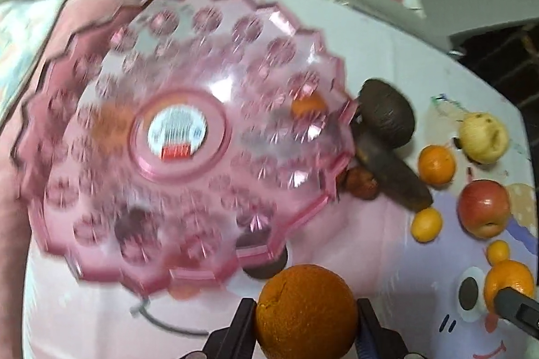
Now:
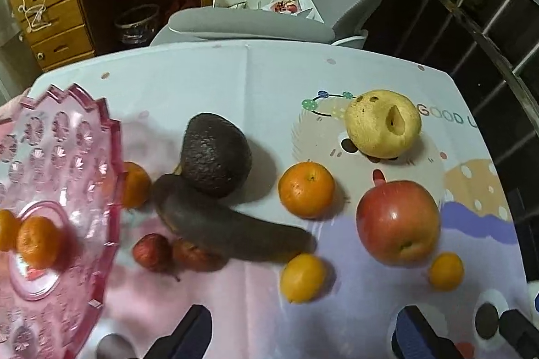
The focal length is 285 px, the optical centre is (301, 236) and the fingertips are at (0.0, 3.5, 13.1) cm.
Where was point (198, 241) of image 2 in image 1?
[383, 175]
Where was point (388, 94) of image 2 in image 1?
[496, 120]
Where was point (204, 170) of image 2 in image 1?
[392, 126]
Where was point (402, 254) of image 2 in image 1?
[480, 230]
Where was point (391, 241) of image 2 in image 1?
[481, 219]
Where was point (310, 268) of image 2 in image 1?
[435, 221]
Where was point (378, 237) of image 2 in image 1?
[475, 213]
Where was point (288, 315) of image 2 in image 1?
[408, 249]
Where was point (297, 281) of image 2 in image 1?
[426, 227]
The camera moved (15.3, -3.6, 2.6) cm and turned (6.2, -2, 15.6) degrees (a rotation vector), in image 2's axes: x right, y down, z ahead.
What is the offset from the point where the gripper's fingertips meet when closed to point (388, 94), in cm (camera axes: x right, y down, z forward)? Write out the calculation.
Match in image 1: (496, 120)
Lens distortion: too large to triangulate
Depth ~ 22.4 cm
Right of the camera ~ 7.8 cm
Down from the camera ~ -12.8 cm
From the fingertips = (right, down, depth) - fingertips = (7.8, -12.8, 22.4) - (0.0, 3.5, 13.1) = (7.8, -16.3, 9.3) cm
Would the fingertips close on that exact spot? no
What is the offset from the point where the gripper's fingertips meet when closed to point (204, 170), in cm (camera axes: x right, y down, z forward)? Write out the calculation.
Match in image 1: (392, 126)
Lens distortion: too large to triangulate
Depth ~ 18.7 cm
Right of the camera ~ -6.8 cm
Down from the camera ~ -4.6 cm
From the fingertips = (right, down, depth) - fingertips = (-6.8, -4.6, 18.7) - (0.0, 3.5, 13.1) = (-6.8, -8.1, 5.6) cm
Would the fingertips close on that exact spot? no
